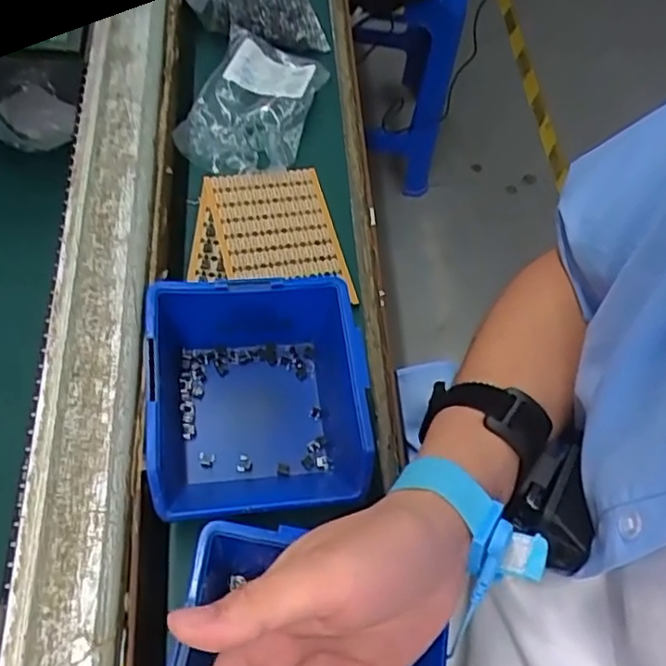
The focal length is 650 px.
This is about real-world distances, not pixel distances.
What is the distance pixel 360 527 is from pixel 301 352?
19.5 cm

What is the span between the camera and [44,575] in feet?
0.986

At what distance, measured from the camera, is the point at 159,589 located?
0.374 m

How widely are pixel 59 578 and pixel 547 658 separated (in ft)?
0.788

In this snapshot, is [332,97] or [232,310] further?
[332,97]

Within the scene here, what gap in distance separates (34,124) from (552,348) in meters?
0.469

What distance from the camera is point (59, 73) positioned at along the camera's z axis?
1.843 feet

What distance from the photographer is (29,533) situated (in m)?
0.312

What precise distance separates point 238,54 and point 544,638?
1.603 ft

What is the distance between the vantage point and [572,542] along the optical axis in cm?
31.4

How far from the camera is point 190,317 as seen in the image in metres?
0.406

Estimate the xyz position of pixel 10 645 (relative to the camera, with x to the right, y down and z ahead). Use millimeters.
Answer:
(-144, 139, 291)

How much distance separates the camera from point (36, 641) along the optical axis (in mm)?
289

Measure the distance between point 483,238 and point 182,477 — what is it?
1258 millimetres

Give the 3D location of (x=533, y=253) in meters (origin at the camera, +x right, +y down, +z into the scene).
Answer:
(0.486, -0.192, 1.577)

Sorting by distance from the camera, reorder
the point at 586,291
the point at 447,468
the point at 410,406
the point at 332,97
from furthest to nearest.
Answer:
the point at 332,97 > the point at 410,406 > the point at 586,291 > the point at 447,468

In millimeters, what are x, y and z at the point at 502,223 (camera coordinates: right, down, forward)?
(401, -261, 1544)

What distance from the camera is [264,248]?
1.550 ft

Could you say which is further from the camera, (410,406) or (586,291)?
(410,406)

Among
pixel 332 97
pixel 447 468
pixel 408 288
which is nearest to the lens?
pixel 447 468

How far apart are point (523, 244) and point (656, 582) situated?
4.512 feet

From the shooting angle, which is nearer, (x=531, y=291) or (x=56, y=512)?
(x=56, y=512)

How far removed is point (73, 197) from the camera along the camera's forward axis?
0.405 m
